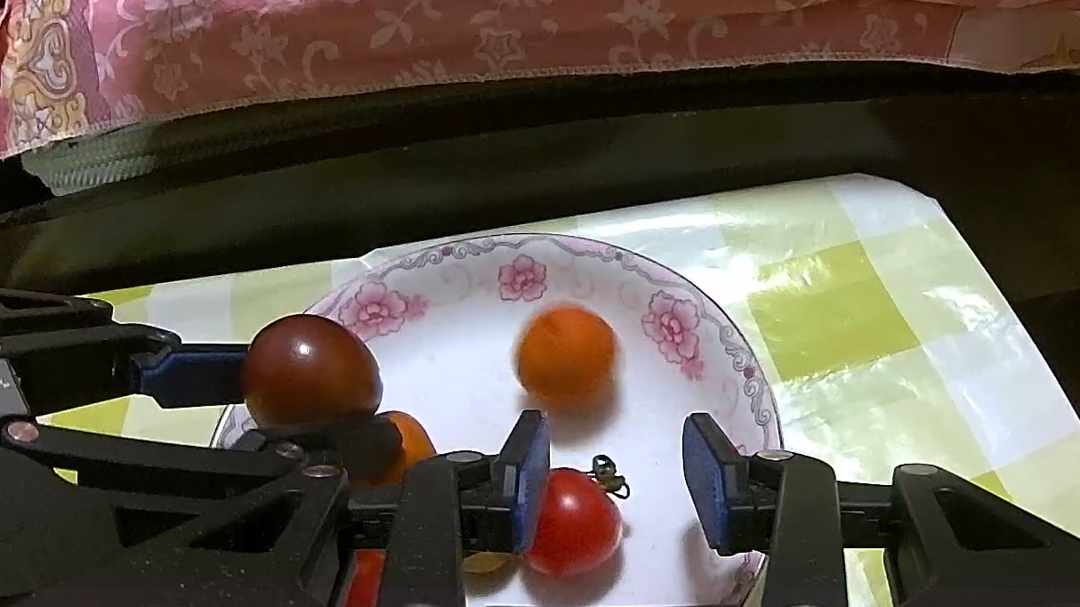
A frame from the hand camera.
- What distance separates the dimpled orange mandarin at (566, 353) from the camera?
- Depth: 19.9 cm.
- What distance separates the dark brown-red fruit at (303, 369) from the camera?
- Depth: 16.2 cm.
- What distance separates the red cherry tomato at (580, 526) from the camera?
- Depth: 16.1 cm.
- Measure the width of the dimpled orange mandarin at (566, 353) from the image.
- 3.3 cm or so.
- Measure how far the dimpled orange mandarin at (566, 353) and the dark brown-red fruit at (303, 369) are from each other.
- Best guess: 7.8 cm.
